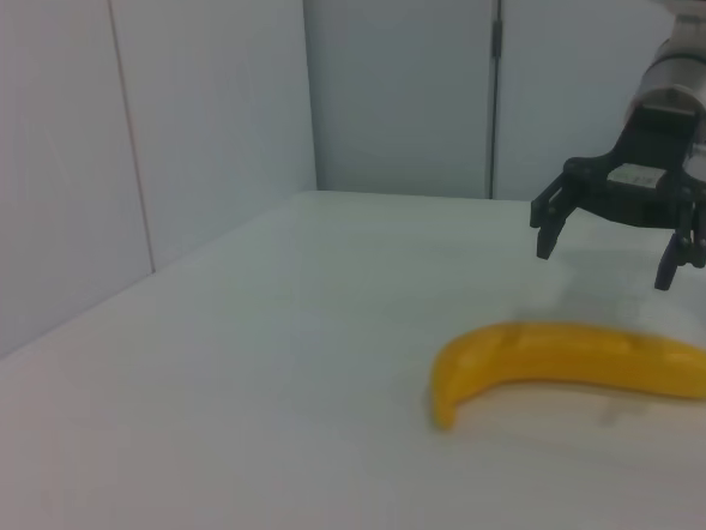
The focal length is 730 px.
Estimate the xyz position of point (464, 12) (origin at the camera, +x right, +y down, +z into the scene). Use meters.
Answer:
(0.132, -0.300, 0.874)

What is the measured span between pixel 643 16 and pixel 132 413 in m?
0.68

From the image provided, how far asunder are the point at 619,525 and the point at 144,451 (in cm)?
25.7

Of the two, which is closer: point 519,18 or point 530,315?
point 530,315

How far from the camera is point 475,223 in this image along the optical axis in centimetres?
80.4

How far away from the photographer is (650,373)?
17.78 inches

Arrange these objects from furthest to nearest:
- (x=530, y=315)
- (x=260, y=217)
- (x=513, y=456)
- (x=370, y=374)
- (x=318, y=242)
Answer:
1. (x=260, y=217)
2. (x=318, y=242)
3. (x=530, y=315)
4. (x=370, y=374)
5. (x=513, y=456)

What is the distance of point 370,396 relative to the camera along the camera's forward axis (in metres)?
0.47

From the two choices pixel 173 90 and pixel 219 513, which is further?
pixel 173 90

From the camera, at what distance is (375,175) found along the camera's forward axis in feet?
3.24

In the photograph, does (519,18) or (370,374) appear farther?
(519,18)

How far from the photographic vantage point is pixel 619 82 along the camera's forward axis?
2.764 feet

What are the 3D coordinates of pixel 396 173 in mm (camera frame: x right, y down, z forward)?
(58, -123, 976)

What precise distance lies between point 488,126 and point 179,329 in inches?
19.80

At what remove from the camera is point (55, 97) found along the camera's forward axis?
564mm

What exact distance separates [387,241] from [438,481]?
40.0 cm

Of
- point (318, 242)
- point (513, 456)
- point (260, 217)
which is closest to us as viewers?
point (513, 456)

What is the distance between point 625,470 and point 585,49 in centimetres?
58.9

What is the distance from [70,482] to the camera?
40.0 cm

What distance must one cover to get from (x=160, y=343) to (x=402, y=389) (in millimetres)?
198

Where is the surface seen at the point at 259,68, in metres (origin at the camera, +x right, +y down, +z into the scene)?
(-0.108, -0.226, 0.841)

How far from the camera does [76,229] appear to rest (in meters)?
0.60

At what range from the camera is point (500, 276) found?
65.1 centimetres
